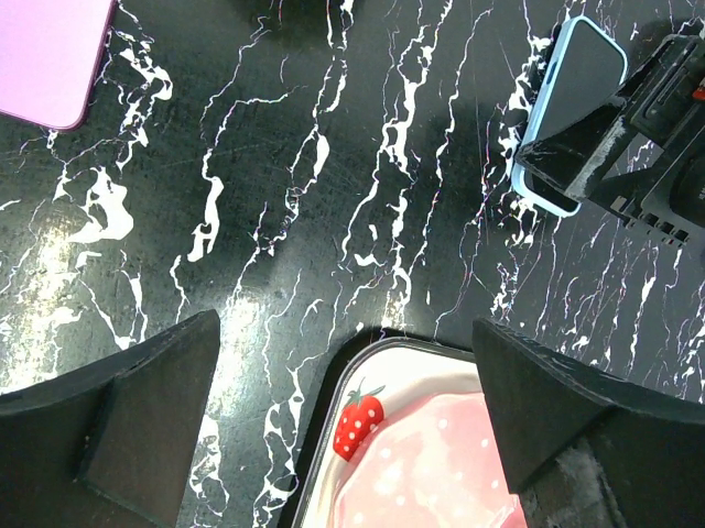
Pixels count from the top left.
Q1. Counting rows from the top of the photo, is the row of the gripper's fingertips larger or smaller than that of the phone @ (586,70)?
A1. The row number is larger for the gripper's fingertips.

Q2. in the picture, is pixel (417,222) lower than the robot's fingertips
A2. No.

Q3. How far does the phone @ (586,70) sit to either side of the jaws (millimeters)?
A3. Maybe 191 mm to the right.

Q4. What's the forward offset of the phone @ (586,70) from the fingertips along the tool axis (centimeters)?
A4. Approximately 26.8 cm.

